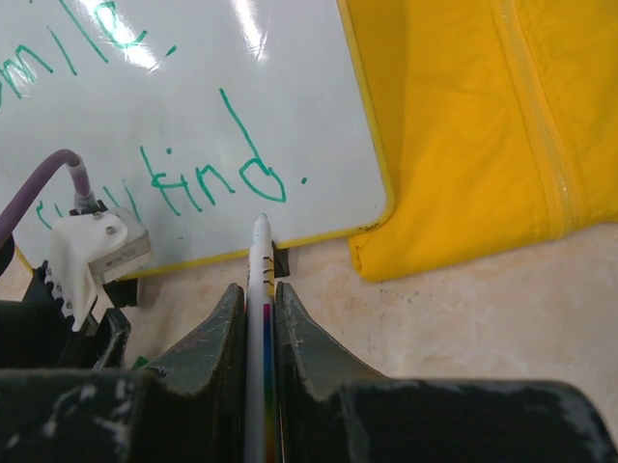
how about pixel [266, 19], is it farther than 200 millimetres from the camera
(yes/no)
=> yes
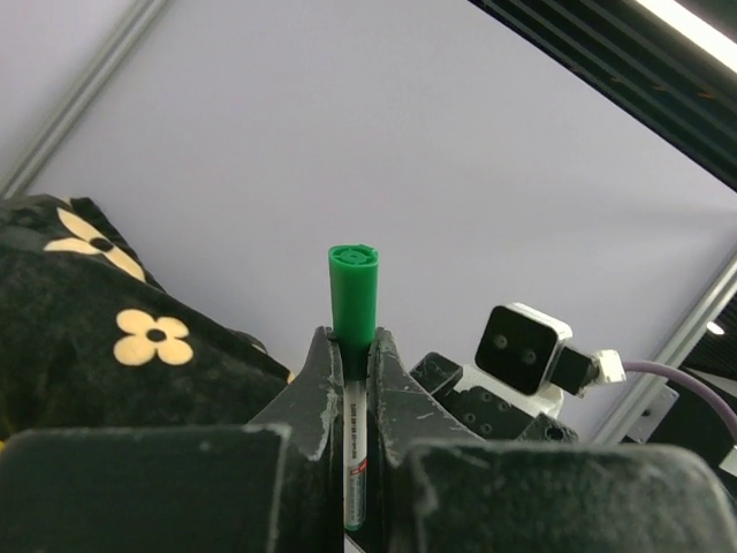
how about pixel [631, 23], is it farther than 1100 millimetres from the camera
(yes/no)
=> yes
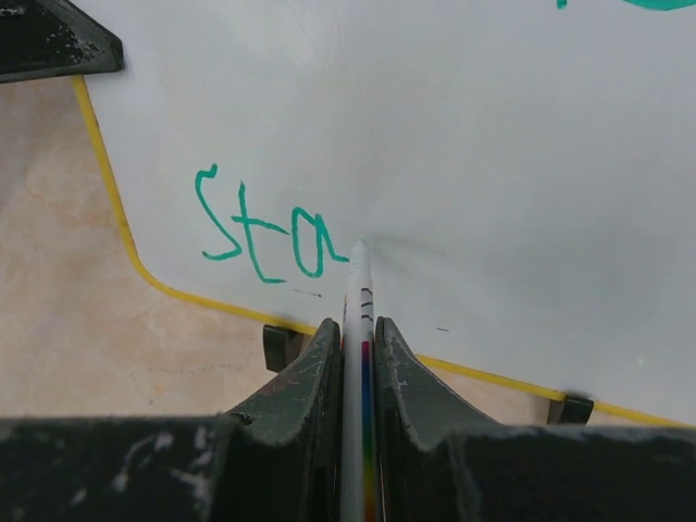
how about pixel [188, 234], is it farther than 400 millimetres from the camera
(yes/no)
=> no
